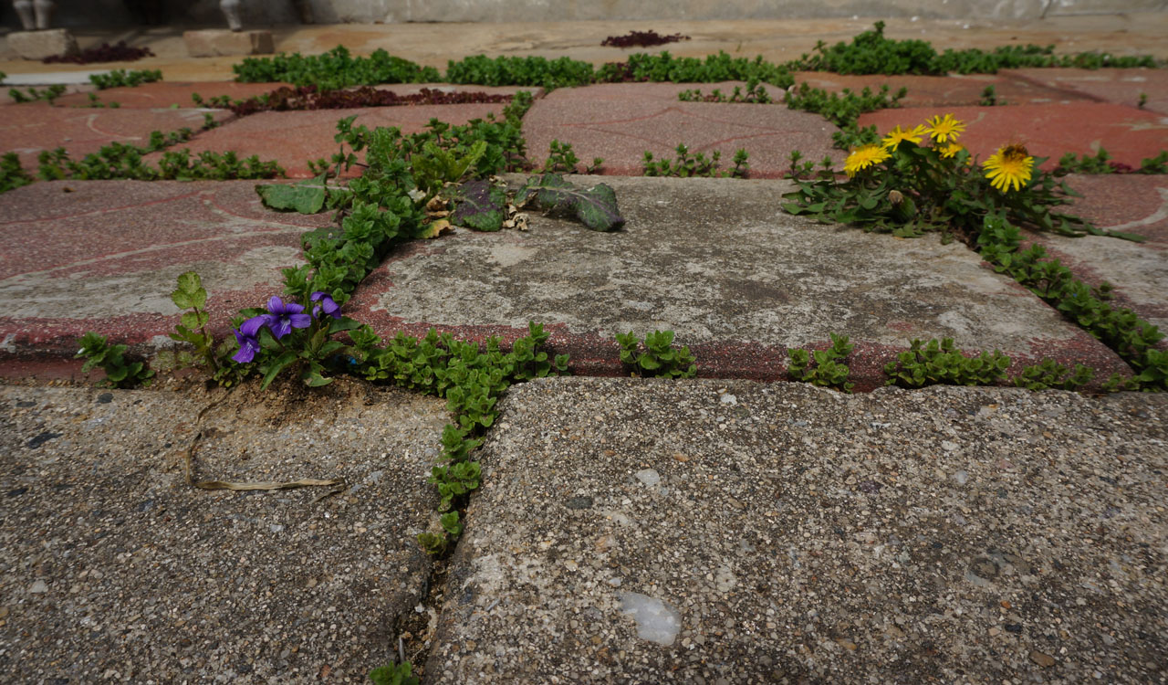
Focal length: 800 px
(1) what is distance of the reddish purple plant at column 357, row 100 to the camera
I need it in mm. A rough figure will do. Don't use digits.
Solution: Five hundred ninety-five millimetres.
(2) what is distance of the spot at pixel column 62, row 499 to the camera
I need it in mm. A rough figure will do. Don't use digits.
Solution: Two hundred twenty-nine millimetres.
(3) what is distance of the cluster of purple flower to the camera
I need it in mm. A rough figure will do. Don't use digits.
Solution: Two hundred sixty millimetres.
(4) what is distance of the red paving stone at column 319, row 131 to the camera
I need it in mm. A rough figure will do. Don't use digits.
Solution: Five hundred twenty-two millimetres.
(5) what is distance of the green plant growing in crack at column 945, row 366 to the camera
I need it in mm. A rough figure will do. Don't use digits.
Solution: Two hundred sixty millimetres.
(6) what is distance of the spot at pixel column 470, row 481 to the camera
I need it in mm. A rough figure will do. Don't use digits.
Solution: Two hundred twenty-six millimetres.
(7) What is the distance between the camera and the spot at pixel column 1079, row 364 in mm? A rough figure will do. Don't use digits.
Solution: Two hundred fifty-nine millimetres.
